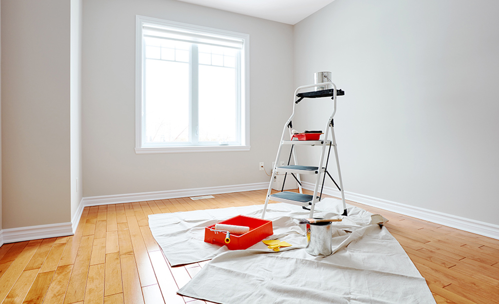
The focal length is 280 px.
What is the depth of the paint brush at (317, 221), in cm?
168.4
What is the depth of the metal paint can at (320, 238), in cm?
168.8
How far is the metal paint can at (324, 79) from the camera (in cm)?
254.7
